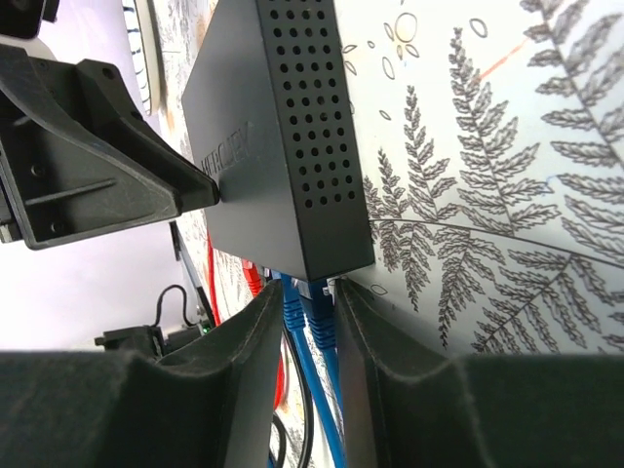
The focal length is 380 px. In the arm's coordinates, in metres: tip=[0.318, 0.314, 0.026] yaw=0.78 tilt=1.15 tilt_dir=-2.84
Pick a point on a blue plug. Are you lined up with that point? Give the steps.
Blue plug: pixel (322, 317)
Spot straight below the gripper: (308, 287)
Offset right in the image ≈ 0.009 m
Offset up in the image ≈ -0.008 m
Image right, in the arm's axes = (cos(yaw), sin(yaw)) = (cos(0.78), sin(0.78)) = (0.711, 0.703)
Image up, in the arm's axes = (-sin(yaw), cos(yaw)) = (-0.703, 0.711)
Move = offset right · image right + offset up · image up = 0.009 · (0.711, 0.703) + (-0.008) · (-0.703, 0.711) = (0.012, 0.001) m
Goal = tip + move = (0.318, 0.314) + (0.012, 0.001) = (0.330, 0.315) m
Distance to move = √(0.012² + 0.001²) = 0.012 m
Lined up (within 0.02 m)? 0.012 < 0.02, so yes
